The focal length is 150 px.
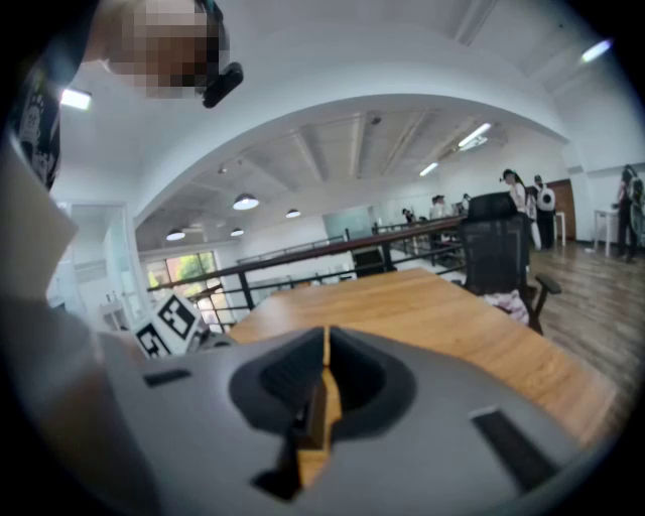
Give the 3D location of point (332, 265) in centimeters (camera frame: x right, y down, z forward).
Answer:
(18.0, 46.1, 577.4)

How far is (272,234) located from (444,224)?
635.1cm

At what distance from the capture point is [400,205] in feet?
19.06

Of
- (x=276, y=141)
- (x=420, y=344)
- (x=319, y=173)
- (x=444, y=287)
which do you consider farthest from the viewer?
(x=319, y=173)

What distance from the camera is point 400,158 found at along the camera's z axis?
178.31 inches

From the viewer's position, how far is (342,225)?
632.2 centimetres

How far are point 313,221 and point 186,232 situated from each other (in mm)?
4665

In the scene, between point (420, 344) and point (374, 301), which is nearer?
point (420, 344)

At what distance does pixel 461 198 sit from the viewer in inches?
162.61

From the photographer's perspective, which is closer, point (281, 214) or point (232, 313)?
point (232, 313)

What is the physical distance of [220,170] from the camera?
2.45m

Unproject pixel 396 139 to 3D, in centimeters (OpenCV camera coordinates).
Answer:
(204.7, -338.0, 363.9)

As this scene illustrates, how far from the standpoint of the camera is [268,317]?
640mm

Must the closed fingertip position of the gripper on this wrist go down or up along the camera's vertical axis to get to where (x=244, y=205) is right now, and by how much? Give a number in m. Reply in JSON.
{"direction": "up", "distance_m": 1.082}

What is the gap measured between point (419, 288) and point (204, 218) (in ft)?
21.91

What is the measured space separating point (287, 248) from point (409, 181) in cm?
596.5

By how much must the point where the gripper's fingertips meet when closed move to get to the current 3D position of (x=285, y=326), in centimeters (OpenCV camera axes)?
(-15.6, 23.1, 44.3)

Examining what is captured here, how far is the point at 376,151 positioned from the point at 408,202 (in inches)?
100.58

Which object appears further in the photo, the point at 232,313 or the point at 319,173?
the point at 319,173

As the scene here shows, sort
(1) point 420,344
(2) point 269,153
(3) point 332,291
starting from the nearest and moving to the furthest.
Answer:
1. (1) point 420,344
2. (3) point 332,291
3. (2) point 269,153

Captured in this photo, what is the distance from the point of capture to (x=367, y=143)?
386.1 centimetres

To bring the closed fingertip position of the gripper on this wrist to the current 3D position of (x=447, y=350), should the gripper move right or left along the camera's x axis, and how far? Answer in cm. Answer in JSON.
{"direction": "right", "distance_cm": 28.8}

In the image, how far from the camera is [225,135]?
103.6 cm

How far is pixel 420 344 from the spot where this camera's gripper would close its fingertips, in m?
0.36

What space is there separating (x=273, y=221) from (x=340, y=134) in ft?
14.24

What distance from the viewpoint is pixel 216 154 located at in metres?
1.13

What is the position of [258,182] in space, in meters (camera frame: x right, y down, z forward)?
(-2.351, -2.412, 4.642)
